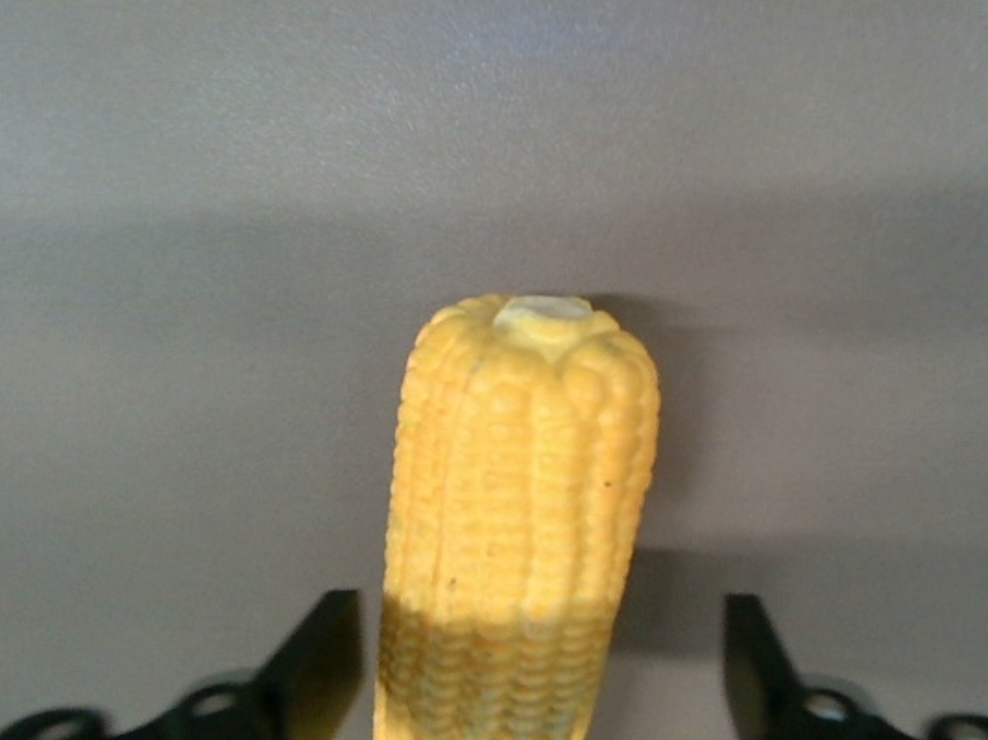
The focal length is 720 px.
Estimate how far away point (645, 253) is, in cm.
15.1
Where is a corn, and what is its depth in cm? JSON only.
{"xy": [518, 504], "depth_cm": 12.4}
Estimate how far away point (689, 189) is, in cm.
14.7
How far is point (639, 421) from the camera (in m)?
0.126
